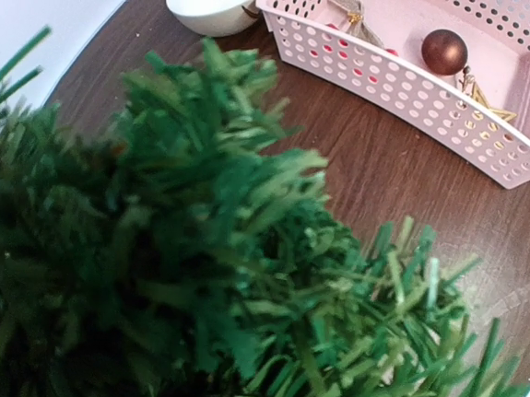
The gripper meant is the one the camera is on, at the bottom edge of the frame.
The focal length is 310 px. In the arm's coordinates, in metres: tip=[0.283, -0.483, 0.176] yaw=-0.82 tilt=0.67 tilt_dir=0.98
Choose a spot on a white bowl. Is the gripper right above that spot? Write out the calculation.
White bowl: at (209, 17)
Going straight down, the gripper lands at: (301, 335)
Error right in the image: about -0.075 m
Error up in the image: about 0.295 m
Image right, in the arm's axes = (cos(yaw), sin(yaw)) = (cos(-0.82), sin(-0.82)) = (0.682, -0.731)
Image up, in the arm's axes = (-sin(yaw), cos(yaw)) = (0.731, 0.682)
Move = error right * image right + error up * image up = -0.075 * (0.682, -0.731) + 0.295 * (0.731, 0.682) = (0.164, 0.256) m
New position = tip + move = (0.283, -0.483) + (0.164, 0.256) = (0.447, -0.227) m
Distance to move = sqrt(0.164^2 + 0.256^2) = 0.304 m
Lined up (within 0.02 m)? 0.304 >= 0.02, so no
